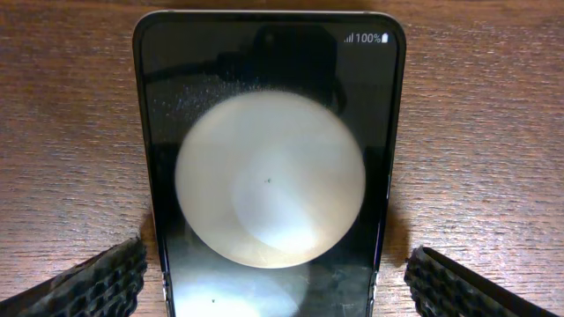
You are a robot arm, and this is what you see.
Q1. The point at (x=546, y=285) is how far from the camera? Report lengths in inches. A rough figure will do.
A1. 4 inches

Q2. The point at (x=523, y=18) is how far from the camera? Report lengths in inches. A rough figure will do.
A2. 3 inches

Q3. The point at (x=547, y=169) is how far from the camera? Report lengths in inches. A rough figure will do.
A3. 4 inches

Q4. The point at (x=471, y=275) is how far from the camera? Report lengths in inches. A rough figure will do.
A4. 3 inches

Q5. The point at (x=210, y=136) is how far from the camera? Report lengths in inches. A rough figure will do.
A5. 3 inches

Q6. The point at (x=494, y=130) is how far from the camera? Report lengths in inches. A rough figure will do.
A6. 4 inches

